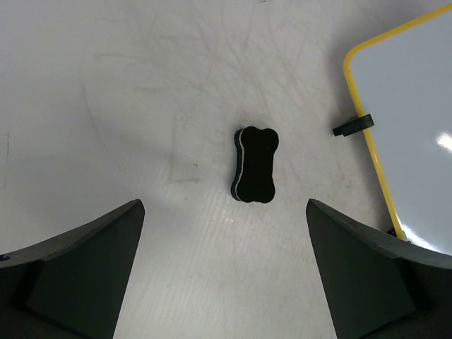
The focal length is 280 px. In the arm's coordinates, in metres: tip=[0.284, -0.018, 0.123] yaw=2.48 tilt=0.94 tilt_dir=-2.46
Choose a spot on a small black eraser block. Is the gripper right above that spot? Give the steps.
Small black eraser block: pixel (256, 144)
Where the gripper would land: (188, 194)
Error right in the picture ~ 0.061 m
Error up in the picture ~ 0.047 m
Picture right, in the arm's axes = (cos(yaw), sin(yaw)) = (cos(2.48), sin(2.48)) = (-0.789, 0.614)
Picture up, in the arm's axes = (-sin(yaw), cos(yaw)) = (-0.614, -0.789)
Move = error right * picture right + error up * picture up = 0.061 * (-0.789, 0.614) + 0.047 * (-0.614, -0.789) = (-0.077, 0.000) m
Target = tip + move = (0.284, -0.018) + (-0.077, 0.000) = (0.207, -0.018) m
Length of the move = sqrt((-0.077)**2 + 0.000**2) = 0.077 m
Lined up (within 0.02 m)? 0.077 >= 0.02, so no
